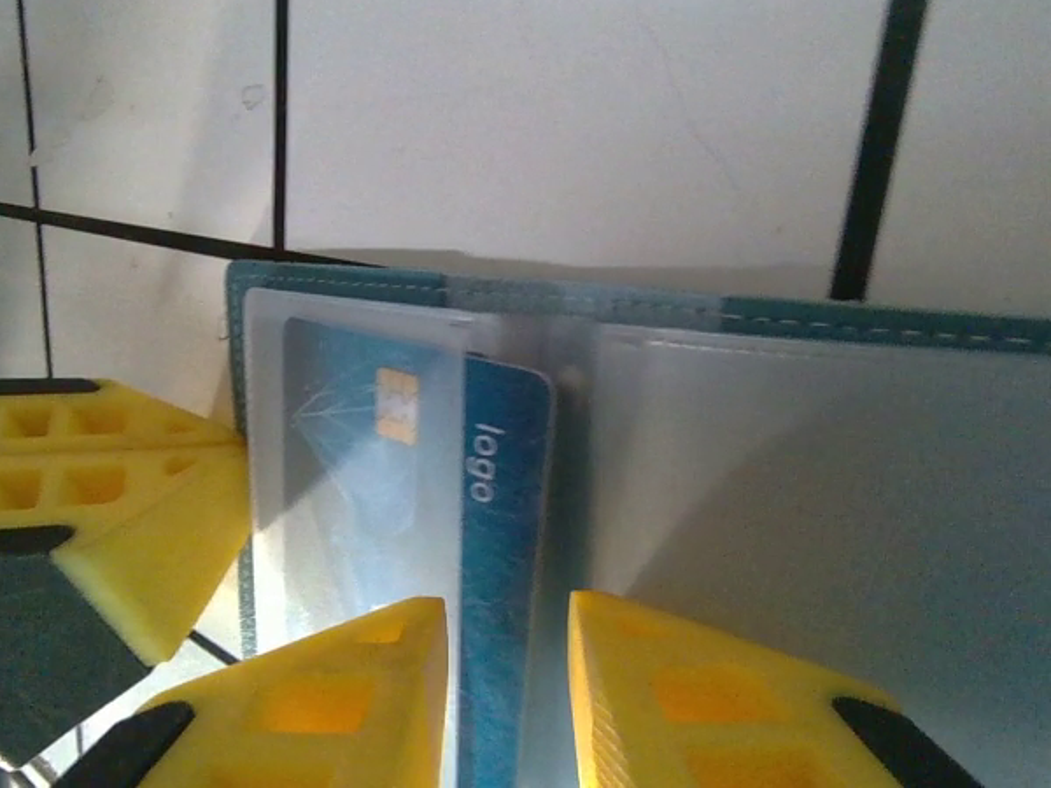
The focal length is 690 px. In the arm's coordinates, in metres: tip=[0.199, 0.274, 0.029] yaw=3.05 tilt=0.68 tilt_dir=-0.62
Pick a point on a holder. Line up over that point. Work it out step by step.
Holder: pixel (666, 307)
Going straight down, the gripper lands at: (529, 612)
Offset right in the image ≈ 0.015 m
Offset up in the image ≈ 0.043 m
Image right, in the arm's axes = (cos(yaw), sin(yaw)) = (cos(3.05), sin(3.05)) = (-0.996, 0.091)
Image up, in the arm's axes = (-sin(yaw), cos(yaw)) = (-0.091, -0.996)
Move = offset right × image right + offset up × image up = 0.015 × (-0.996, 0.091) + 0.043 × (-0.091, -0.996) = (-0.019, -0.041) m
New position = tip + move = (0.199, 0.274) + (-0.019, -0.041) = (0.180, 0.233) m
Distance to move = √((-0.019)² + (-0.041)²) = 0.045 m
Lined up before the move (within 0.02 m)? 0.045 ≥ 0.02, so no
